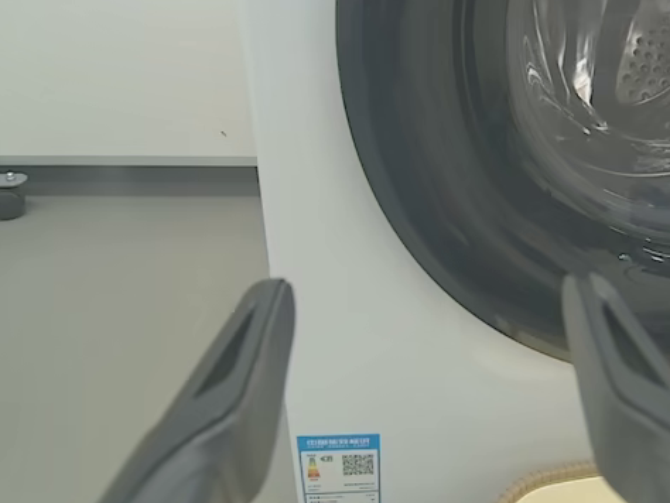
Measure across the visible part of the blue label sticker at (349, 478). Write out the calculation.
True size ≈ 6.6 cm
Opposite edges: (300, 480), (380, 477)
Size in pixels = √((380 - 300)² + (480 - 477)²) = 80 px
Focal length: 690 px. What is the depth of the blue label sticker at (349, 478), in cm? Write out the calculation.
Depth = focal length × true size / size in pixels = 690 × 6.6 / 80 = 56.9 cm
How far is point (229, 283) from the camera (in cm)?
94.0
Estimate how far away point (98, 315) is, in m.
0.873
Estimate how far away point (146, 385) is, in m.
0.768
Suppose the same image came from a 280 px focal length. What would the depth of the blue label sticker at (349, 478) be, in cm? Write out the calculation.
Depth = focal length × true size / size in pixels = 280 × 6.6 / 80 = 23.1 cm
